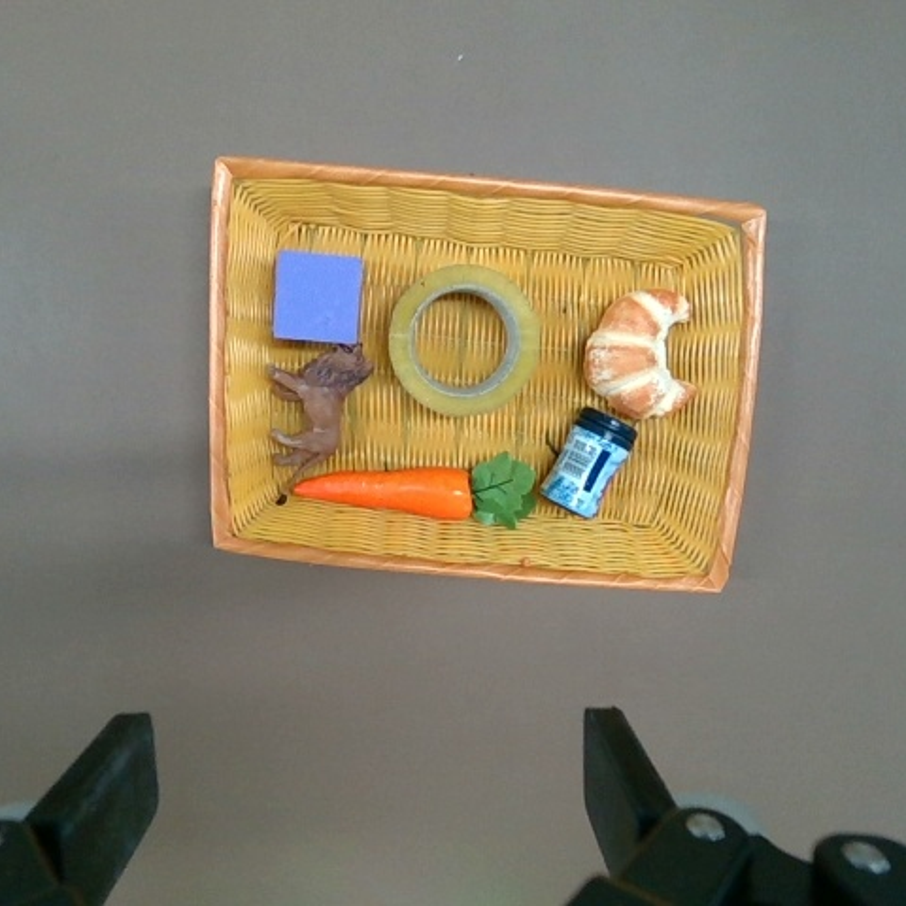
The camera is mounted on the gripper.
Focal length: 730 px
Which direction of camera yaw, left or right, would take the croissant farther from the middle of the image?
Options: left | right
left
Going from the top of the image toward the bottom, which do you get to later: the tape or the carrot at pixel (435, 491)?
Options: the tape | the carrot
the carrot
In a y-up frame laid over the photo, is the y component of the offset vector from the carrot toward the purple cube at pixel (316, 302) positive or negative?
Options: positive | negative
positive
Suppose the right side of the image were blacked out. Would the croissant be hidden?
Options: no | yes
yes
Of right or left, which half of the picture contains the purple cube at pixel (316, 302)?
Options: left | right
left
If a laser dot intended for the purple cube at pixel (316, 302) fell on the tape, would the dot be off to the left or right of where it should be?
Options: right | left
right
